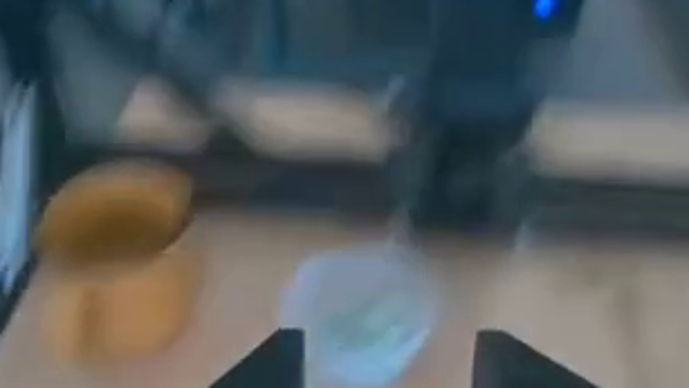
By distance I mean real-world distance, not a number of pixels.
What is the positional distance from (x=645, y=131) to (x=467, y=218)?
0.225 metres

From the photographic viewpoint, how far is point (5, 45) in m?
0.579

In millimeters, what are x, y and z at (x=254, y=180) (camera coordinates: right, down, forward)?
(-82, -11, 665)

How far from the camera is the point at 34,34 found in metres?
0.574

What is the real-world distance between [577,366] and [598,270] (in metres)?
0.105

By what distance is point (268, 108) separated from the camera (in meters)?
0.773

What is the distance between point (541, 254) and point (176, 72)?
1.124 feet

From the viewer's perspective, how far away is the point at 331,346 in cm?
48.5

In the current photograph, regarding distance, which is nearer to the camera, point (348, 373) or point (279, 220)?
point (348, 373)

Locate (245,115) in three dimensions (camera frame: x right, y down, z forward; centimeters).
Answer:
(-10.1, -7.9, 75.0)

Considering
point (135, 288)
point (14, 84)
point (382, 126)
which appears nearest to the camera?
point (135, 288)

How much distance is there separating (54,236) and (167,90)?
184 millimetres

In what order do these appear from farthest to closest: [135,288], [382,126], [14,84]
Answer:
[382,126] > [14,84] > [135,288]

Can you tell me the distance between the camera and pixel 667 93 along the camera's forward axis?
248.4cm

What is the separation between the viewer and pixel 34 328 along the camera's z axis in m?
0.556

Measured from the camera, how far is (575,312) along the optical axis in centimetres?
56.8

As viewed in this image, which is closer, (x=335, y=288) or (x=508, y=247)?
(x=335, y=288)

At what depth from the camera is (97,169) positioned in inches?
26.34

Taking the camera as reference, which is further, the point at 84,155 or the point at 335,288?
the point at 84,155

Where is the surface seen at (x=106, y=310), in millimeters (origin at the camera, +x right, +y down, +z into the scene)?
(-163, 80, 488)

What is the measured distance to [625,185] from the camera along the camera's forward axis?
26.15 inches

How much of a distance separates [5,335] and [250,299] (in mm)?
193

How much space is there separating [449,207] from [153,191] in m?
0.256
